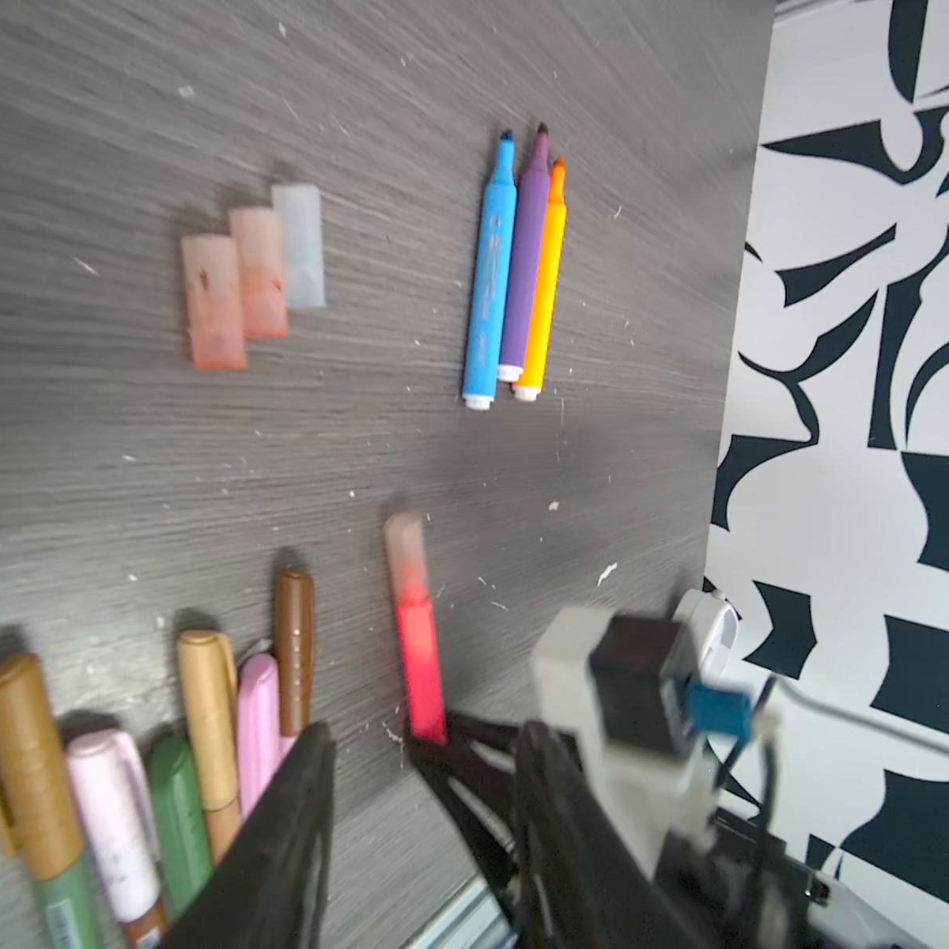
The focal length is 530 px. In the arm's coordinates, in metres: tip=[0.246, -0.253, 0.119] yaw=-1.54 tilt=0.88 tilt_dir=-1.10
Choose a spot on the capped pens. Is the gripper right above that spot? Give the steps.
Capped pens: at (181, 815)
Spot straight below the gripper: (161, 594)
Offset right in the image ≈ -0.002 m
Offset up in the image ≈ -0.065 m
Image right, in the arm's axes = (cos(yaw), sin(yaw)) = (cos(-1.54), sin(-1.54)) = (0.031, -1.000)
Image up, in the arm's axes = (-sin(yaw), cos(yaw)) = (1.000, 0.031)
Move = offset right * image right + offset up * image up = -0.002 * (0.031, -1.000) + (-0.065) * (1.000, 0.031) = (-0.065, 0.000) m
New position = tip + move = (0.246, -0.253) + (-0.065, 0.000) = (0.181, -0.253) m
Length of the move = sqrt((-0.065)^2 + 0.000^2) = 0.065 m
Lined up (within 0.02 m)? 0.065 >= 0.02, so no
